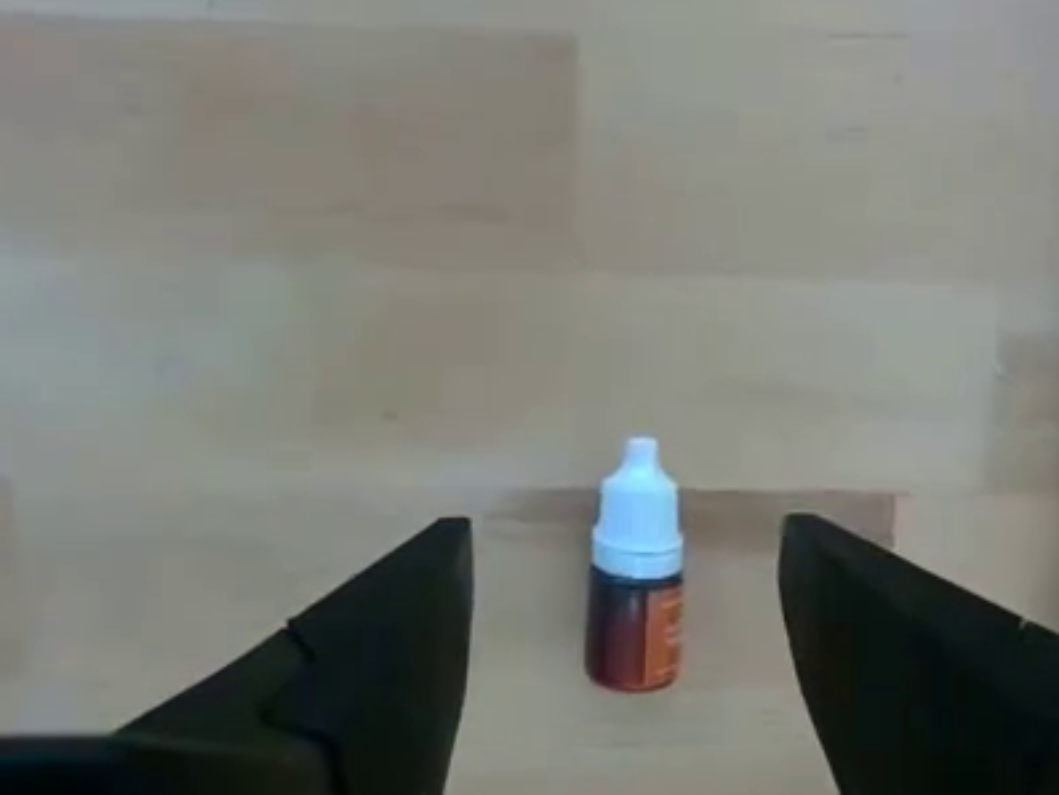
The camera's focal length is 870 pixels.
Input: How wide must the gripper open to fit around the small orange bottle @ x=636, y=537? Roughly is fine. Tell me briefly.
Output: The small orange bottle @ x=636, y=537 has a width of 17mm.
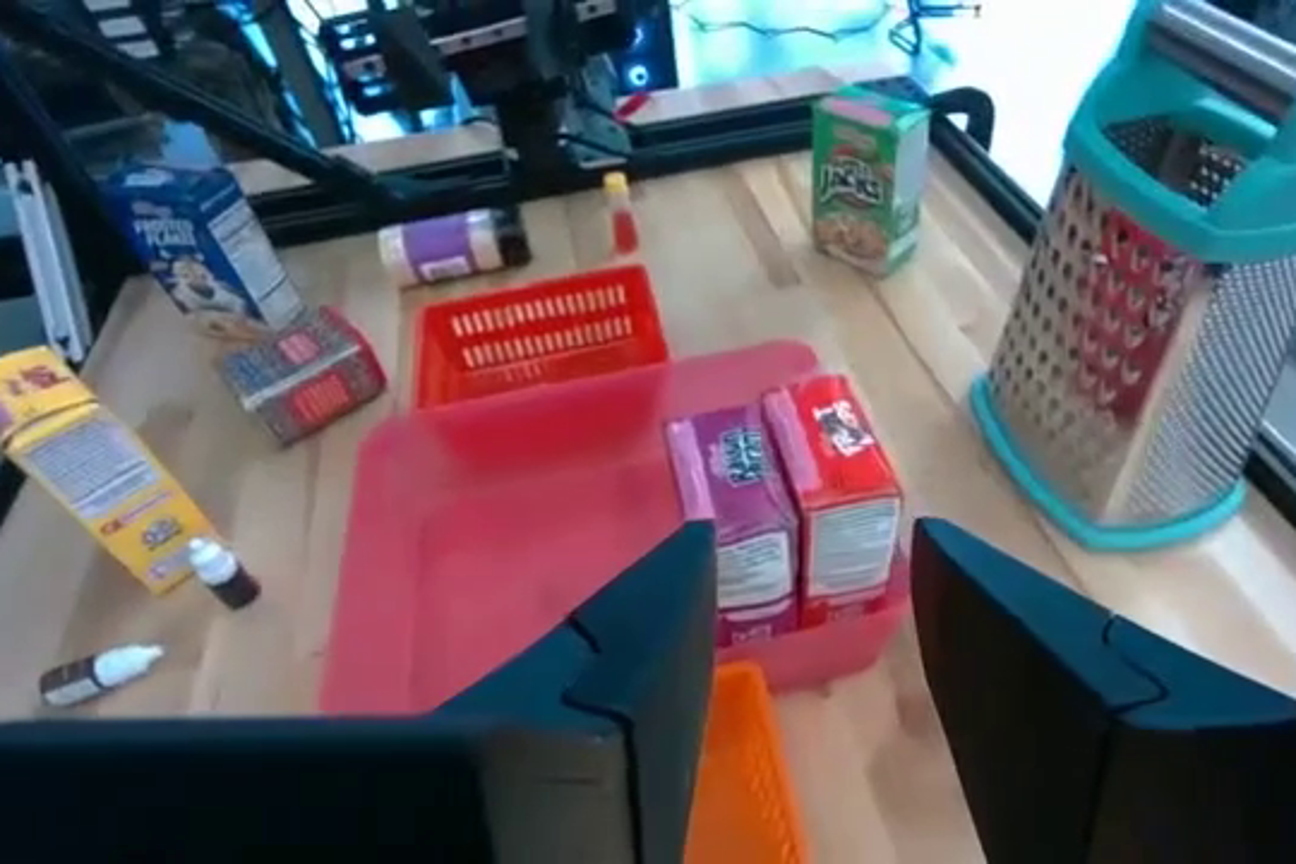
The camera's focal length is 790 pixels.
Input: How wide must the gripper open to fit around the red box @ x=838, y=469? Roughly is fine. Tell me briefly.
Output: The red box @ x=838, y=469 has a width of 40mm.
